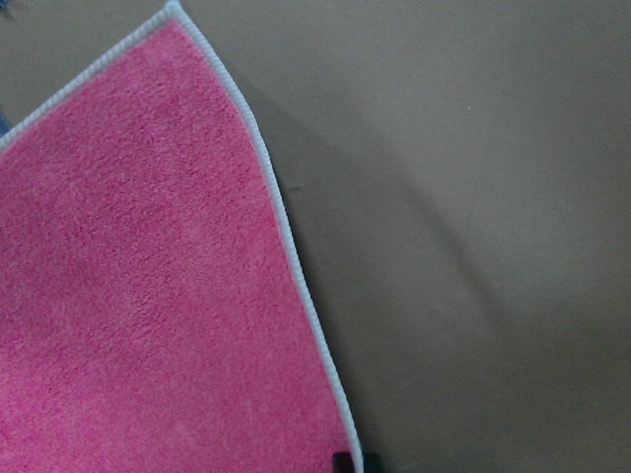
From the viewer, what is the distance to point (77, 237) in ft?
0.726

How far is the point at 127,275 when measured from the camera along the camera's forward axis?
0.219 meters

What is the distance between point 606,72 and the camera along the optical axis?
0.682ft

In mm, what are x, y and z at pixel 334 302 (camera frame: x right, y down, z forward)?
(9, 33, 227)

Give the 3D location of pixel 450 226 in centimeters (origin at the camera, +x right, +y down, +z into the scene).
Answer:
(6.5, -0.4, 22.1)

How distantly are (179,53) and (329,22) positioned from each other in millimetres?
73

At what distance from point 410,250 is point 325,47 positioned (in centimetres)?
10.5

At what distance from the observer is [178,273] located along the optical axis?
0.217 meters

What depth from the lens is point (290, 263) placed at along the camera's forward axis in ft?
0.717

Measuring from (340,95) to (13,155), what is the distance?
165 millimetres

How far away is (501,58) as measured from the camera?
8.31 inches

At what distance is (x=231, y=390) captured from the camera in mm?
217

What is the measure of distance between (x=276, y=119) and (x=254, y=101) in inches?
0.54

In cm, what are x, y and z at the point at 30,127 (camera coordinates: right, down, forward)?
(-14.2, -5.3, 22.5)

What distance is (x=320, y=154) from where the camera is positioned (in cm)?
22.1

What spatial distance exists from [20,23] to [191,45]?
89 millimetres

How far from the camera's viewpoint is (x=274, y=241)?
21.8 cm

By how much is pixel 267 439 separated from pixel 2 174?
184 millimetres
